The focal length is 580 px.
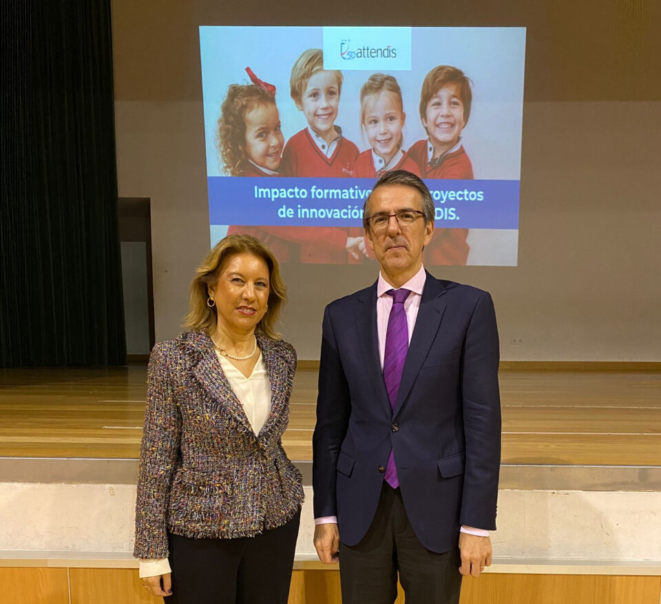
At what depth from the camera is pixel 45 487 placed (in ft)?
7.52

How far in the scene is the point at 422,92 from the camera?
16.2 ft

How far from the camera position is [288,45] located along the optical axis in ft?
16.2

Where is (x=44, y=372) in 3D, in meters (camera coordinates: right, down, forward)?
(-2.62, 0.65, 5.27)

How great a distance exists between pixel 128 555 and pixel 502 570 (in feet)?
4.54

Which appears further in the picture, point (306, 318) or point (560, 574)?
point (306, 318)

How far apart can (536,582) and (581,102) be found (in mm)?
4424

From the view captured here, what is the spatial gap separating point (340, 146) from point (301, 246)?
937 mm

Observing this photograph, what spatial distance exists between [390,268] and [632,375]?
4698 millimetres

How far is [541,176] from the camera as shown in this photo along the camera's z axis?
206 inches

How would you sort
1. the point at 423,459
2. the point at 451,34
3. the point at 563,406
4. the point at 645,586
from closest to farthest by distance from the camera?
the point at 423,459, the point at 645,586, the point at 563,406, the point at 451,34

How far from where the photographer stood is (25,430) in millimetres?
2941

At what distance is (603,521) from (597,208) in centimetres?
385

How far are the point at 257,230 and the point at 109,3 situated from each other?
2.49 m

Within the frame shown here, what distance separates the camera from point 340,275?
5.30 metres

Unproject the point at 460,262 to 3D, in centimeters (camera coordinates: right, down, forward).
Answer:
(116, -36, 514)

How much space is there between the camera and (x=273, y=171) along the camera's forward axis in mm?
5012

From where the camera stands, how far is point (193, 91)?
5.21 meters

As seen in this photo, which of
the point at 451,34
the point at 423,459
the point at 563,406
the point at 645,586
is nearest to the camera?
the point at 423,459

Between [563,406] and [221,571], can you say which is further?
[563,406]

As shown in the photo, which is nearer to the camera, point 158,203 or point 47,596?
point 47,596

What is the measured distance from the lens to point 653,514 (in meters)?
2.16

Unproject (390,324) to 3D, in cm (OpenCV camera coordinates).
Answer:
(14, 5, 138)
